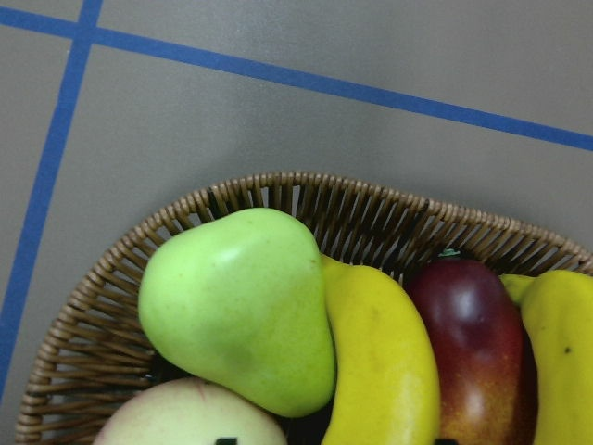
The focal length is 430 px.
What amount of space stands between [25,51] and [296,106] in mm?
147

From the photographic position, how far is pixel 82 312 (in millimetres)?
181

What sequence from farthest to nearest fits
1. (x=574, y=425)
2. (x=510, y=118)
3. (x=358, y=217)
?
(x=510, y=118)
(x=358, y=217)
(x=574, y=425)

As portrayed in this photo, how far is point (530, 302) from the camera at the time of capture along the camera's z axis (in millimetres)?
178

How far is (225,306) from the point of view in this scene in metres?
0.154

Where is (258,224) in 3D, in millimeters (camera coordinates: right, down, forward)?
(-15, 2, 167)

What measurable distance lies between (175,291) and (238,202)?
2.26 inches

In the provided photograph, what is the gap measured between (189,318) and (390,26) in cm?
20.9

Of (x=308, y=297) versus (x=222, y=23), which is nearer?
(x=308, y=297)

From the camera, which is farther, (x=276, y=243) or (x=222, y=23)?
(x=222, y=23)

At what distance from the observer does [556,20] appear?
279 millimetres

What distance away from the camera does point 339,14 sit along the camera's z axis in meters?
0.255

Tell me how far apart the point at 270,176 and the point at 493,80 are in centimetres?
16.6

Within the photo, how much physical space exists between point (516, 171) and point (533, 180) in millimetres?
12

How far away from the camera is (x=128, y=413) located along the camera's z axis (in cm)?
16.2

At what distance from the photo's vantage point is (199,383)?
0.170 metres

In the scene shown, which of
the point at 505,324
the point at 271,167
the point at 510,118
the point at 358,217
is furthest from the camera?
the point at 510,118

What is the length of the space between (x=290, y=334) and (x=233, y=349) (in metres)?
0.022

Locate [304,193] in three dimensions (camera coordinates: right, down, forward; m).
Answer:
(0.004, -0.013, 0.201)

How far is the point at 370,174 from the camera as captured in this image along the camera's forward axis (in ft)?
0.808

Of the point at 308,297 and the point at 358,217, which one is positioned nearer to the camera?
the point at 308,297

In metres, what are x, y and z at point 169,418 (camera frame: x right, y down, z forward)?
(-0.047, 0.072, 0.156)

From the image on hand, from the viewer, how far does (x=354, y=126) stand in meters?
0.248
